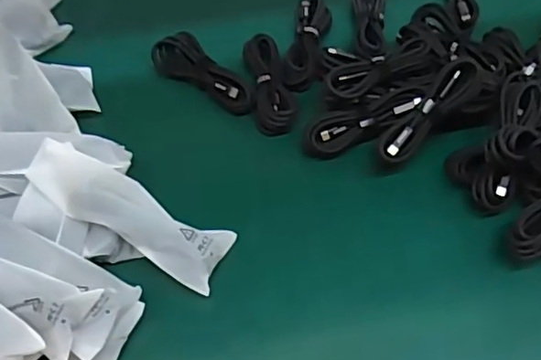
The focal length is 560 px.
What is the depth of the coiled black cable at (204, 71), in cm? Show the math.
Edge pixels: (153, 45), (252, 99)
Physical span ≈ 10.3 cm
Span in the image = sqrt((252 - 153)^2 + (99 - 45)^2) = 113 px
Depth = focal length * physical span / span in the image = 560 * 10.3 / 113 = 51.0 cm
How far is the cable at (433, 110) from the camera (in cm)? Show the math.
Edge pixels: (378, 160), (477, 64)
Physical span ≈ 11.3 cm
Span in the image = sqrt((477 - 378)^2 + (160 - 64)^2) = 138 px
Depth = focal length * physical span / span in the image = 560 * 11.3 / 138 = 45.9 cm
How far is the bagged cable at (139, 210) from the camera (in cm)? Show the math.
Edge pixels: (32, 161), (218, 263)
Physical span ≈ 15.6 cm
Span in the image = sqrt((218 - 32)^2 + (263 - 161)^2) = 212 px
Depth = focal length * physical span / span in the image = 560 * 15.6 / 212 = 41.2 cm
